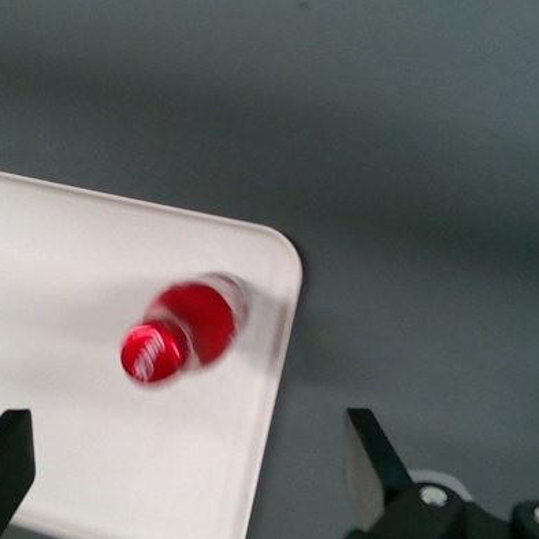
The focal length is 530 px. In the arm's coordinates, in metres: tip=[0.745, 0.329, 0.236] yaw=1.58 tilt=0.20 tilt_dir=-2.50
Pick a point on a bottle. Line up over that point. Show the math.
Bottle: pixel (192, 320)
Going straight down, the gripper lands at: (234, 335)
Gap right in the image ≈ -0.019 m
Gap up in the image ≈ 0.013 m
Image right, in the arm's axes = (cos(yaw), sin(yaw)) = (cos(1.58), sin(1.58)) = (-0.009, 1.000)
Image up, in the arm's axes = (-sin(yaw), cos(yaw)) = (-1.000, -0.009)
Move = gap right × image right + gap up × image up = -0.019 × (-0.009, 1.000) + 0.013 × (-1.000, -0.009) = (-0.013, -0.019) m
Target = tip + move = (0.745, 0.329) + (-0.013, -0.019) = (0.732, 0.310) m
Length of the move = √((-0.013)² + (-0.019)²) = 0.023 m
Lined up before the move (within 0.02 m)? 0.023 ≥ 0.02, so no
